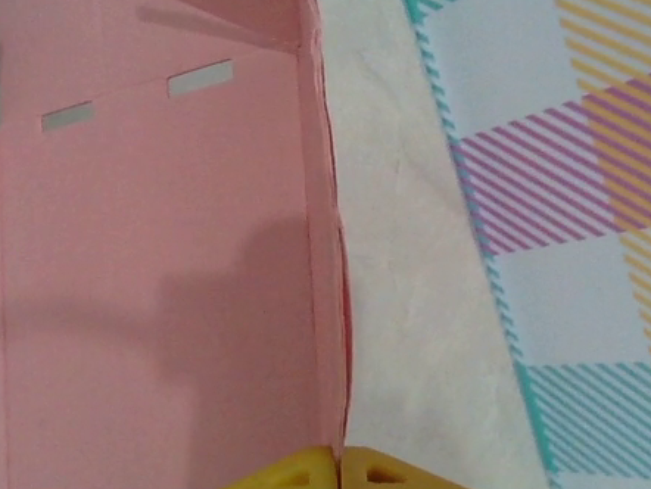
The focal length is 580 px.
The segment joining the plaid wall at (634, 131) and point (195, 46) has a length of 28.3 cm.
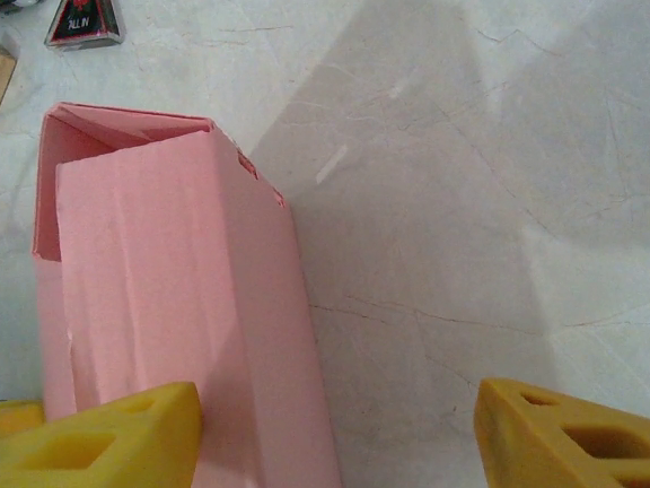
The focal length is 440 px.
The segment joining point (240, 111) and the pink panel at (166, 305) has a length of 14.6 cm.
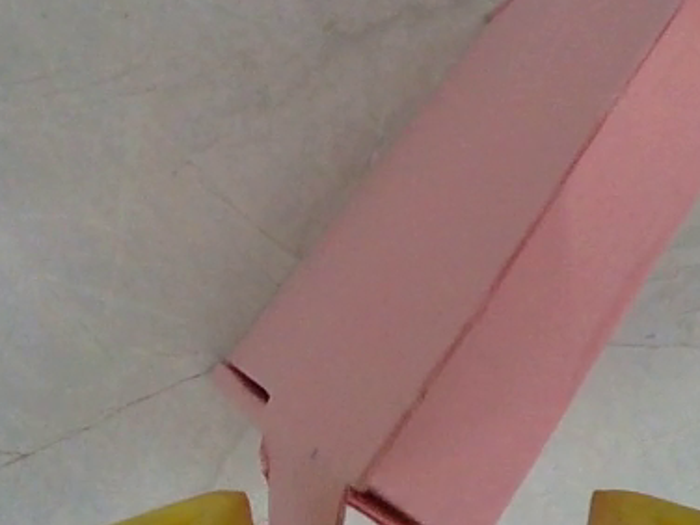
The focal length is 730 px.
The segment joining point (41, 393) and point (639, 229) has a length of 16.1 cm.
